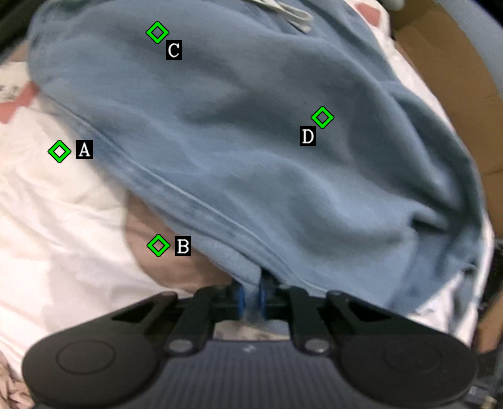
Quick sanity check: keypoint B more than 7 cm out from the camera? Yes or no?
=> Yes.
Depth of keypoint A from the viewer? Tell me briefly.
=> Maybe 11.6 cm.
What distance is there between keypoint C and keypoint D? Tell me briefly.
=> 11.6 cm or so.
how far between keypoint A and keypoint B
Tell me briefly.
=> Best guess: 9.9 cm.
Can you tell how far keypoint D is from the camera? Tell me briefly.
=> Looks like 13.0 cm.
